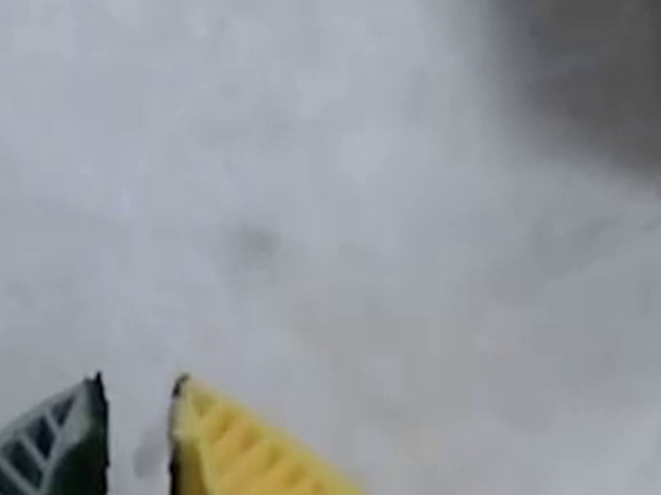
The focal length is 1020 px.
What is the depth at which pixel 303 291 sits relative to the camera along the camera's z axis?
0.546 feet

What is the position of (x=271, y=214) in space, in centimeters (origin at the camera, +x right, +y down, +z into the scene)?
(-1.0, -0.5, 16.9)

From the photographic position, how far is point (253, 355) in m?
0.163

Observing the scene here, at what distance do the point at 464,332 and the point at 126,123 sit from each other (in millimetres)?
65

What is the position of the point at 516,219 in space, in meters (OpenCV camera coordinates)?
(0.030, -0.005, 0.174)

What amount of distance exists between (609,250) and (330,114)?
0.050 meters

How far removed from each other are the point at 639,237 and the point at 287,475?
85 mm

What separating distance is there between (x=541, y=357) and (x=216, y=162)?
0.061m

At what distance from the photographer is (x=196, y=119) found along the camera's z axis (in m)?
0.172

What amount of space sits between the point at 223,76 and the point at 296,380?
0.053 metres

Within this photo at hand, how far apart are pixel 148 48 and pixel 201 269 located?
4.0 cm

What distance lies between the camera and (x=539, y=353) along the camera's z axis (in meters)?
0.168

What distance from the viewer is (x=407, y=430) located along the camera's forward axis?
0.533 ft

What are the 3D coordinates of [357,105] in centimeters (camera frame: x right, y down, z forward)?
(0.5, -2.4, 17.6)

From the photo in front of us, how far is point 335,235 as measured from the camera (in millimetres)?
170

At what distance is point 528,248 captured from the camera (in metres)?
0.172

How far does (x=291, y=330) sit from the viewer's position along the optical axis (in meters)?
0.165

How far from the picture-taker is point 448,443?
6.41 inches
